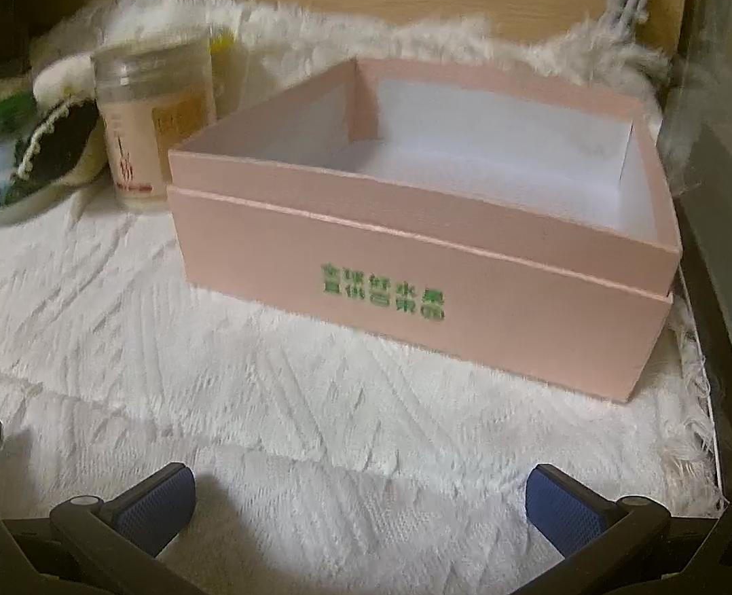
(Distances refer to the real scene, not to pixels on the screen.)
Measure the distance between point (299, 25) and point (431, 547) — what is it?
38.3cm

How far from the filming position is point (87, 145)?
264 mm

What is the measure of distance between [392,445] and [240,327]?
0.08 m

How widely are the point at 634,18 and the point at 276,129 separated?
25.5 cm

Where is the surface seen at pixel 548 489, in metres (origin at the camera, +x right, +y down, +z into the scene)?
(0.044, 0.045, 0.111)

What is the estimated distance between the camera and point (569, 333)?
161 millimetres

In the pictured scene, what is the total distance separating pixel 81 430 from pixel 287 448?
0.248 ft

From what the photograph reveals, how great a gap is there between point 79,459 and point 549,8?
1.331 feet

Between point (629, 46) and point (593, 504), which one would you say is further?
point (629, 46)

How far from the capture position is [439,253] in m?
0.17

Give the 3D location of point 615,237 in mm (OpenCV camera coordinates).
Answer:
(75, -20, 141)

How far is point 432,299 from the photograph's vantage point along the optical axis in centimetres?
17.6

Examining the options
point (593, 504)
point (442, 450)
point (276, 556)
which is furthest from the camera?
point (442, 450)

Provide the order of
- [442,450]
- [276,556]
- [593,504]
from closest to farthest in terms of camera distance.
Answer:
[593,504] < [276,556] < [442,450]

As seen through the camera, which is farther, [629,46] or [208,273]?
[629,46]

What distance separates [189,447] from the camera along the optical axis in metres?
0.15

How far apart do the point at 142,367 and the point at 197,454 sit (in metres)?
0.05

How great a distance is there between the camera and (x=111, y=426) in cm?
15.6

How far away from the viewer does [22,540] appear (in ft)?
0.21

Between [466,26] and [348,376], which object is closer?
[348,376]

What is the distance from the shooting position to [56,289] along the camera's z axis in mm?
220

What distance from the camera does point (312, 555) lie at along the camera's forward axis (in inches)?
4.89

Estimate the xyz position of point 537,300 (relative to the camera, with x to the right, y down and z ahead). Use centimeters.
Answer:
(5.5, 0.0, 15.9)
